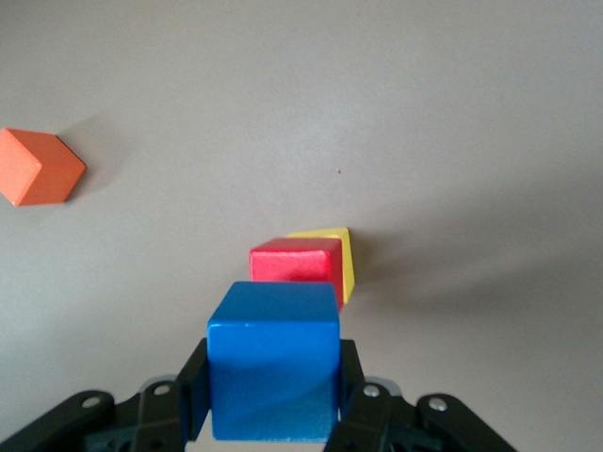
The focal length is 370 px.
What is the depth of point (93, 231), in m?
0.364
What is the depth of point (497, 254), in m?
0.276
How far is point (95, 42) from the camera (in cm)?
33.7
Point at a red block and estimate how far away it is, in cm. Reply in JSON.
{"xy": [284, 259], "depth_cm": 20.7}
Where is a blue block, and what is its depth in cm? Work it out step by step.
Position in the image: (273, 331)
Endpoints: (209, 360), (338, 362)
Apparent span = sqrt((338 - 209)^2 + (362 - 360)^2) = 129 px
Physical span ≈ 4.7 cm
Depth = focal length * physical span / apparent span = 370 * 4.7 / 129 = 13.5 cm
